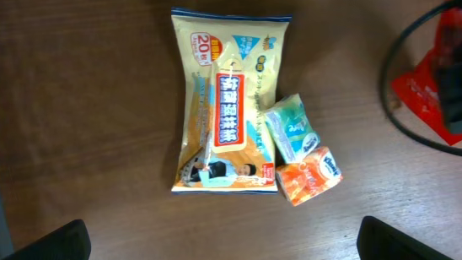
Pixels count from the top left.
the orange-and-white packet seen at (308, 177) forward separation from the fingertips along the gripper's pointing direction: 22.1 cm.
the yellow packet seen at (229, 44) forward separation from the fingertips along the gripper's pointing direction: 24.2 cm.
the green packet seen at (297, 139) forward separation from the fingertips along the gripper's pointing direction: 22.1 cm.
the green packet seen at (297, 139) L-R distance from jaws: 8.5 cm to the right.
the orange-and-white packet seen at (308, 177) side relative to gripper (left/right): Right.
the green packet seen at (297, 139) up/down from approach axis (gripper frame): 7.5 cm down.
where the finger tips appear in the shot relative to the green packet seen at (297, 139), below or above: Below.
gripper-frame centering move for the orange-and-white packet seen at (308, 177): 10.6 cm to the right, then 13.0 cm down.
